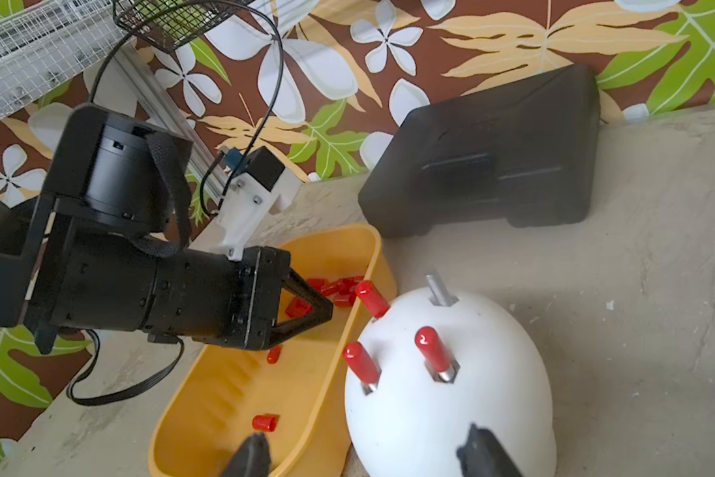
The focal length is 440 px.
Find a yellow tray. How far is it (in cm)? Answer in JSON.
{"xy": [233, 386], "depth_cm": 42.3}
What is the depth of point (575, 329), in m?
0.322
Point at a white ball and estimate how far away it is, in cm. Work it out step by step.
Location: (412, 422)
Endpoints: (359, 456), (541, 360)
Apparent size = √((541 − 359)² + (456 − 360)²) = 206 px
Actual size ≈ 10.4 cm
Depth = focal length × actual size ÷ apparent size = 440 × 10.4 ÷ 206 = 22.2 cm
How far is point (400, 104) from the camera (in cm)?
62.3
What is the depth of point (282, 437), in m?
0.373
